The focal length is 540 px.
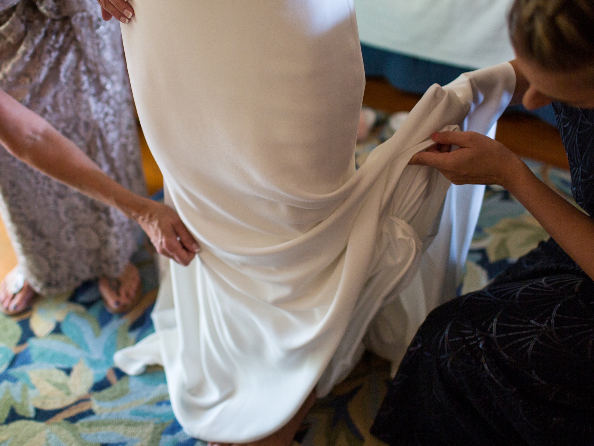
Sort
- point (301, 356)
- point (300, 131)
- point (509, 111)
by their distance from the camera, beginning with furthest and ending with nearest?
point (509, 111)
point (301, 356)
point (300, 131)

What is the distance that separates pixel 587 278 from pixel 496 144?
27 cm

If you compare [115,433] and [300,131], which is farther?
[115,433]

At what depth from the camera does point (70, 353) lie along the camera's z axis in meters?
1.35

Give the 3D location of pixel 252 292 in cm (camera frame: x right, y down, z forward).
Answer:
(-8, 13, 99)

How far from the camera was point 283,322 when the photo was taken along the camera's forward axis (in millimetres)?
1016

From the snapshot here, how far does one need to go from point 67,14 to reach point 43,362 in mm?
836

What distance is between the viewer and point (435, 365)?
95cm

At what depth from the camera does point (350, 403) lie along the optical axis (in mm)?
1229

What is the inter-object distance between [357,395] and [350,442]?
4.4 inches

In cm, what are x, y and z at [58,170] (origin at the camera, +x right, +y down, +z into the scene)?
(-47, -10, 104)

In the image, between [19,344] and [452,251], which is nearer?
[452,251]

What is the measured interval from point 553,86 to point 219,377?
0.86 metres

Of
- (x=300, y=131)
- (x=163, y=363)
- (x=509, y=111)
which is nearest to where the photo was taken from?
(x=300, y=131)

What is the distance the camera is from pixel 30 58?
1110 millimetres

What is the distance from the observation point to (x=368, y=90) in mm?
2200

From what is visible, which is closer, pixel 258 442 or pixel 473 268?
pixel 258 442

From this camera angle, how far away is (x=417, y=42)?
1.94 m

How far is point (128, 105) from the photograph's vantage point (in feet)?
4.43

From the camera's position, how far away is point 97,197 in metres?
1.07

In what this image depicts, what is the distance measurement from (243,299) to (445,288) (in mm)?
403

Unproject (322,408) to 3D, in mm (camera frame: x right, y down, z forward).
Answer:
(55, 413, 1226)

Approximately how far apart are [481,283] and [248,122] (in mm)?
974
